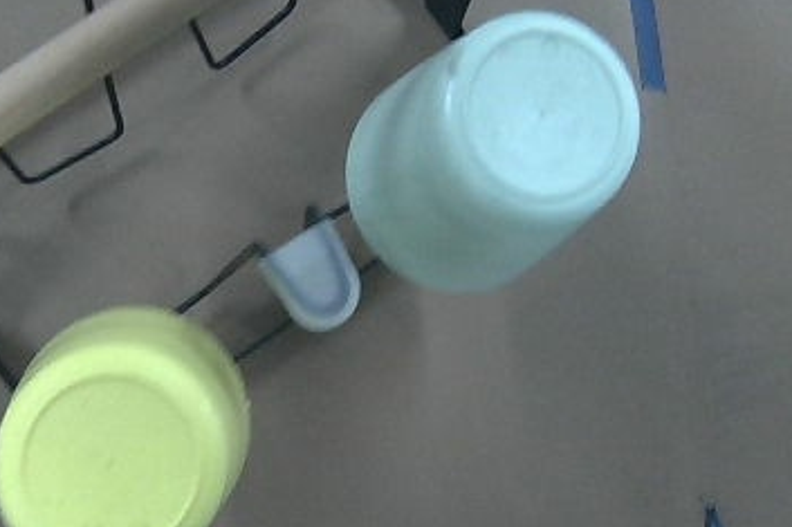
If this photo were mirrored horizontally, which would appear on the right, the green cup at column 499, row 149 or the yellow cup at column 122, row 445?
the yellow cup
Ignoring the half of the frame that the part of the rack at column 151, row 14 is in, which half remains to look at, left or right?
right
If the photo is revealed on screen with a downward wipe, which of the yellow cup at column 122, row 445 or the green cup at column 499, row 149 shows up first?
the green cup
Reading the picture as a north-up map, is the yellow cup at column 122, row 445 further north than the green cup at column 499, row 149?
no
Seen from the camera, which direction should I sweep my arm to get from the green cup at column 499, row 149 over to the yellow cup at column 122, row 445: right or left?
left
